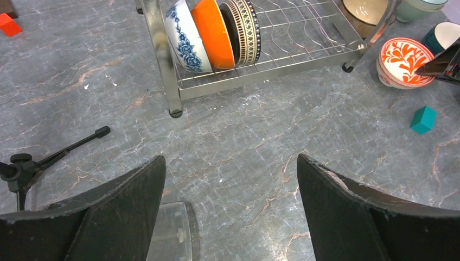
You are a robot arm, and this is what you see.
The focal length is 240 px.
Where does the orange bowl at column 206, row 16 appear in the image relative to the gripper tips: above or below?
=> Above
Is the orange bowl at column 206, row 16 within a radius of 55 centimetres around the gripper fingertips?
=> Yes
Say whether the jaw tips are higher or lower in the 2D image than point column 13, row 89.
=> Lower
